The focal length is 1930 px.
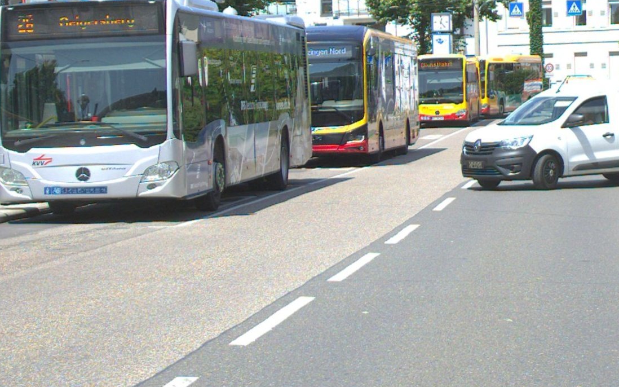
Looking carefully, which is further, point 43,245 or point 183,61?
point 183,61

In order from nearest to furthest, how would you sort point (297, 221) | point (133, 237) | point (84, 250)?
point (84, 250) → point (133, 237) → point (297, 221)

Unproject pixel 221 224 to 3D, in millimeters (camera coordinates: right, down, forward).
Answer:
(-1079, 381, 23750)

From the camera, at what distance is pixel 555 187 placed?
31552mm

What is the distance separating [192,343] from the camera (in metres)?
12.1

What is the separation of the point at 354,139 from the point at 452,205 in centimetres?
1705

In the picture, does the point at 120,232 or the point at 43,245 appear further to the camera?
the point at 120,232

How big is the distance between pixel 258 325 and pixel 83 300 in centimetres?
218

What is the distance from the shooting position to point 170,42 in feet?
82.8

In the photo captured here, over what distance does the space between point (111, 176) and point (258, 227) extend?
8.96ft

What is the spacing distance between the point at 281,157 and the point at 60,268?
14134 mm

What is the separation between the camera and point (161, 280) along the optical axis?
1644cm

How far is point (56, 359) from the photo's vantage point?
11.5 m

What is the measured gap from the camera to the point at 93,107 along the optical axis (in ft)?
89.3

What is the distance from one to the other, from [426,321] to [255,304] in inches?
64.2

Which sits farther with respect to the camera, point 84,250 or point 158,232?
point 158,232

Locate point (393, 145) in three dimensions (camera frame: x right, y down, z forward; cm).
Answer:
(201, -113, 4637)

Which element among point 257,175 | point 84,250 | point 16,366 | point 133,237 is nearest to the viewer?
point 16,366

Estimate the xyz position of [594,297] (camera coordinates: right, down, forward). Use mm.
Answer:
(2207, 802, 14924)

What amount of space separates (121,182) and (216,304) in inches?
430

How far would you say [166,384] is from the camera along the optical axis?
10.5 m

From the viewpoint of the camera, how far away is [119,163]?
82.7 feet

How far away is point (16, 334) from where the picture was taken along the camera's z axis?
499 inches
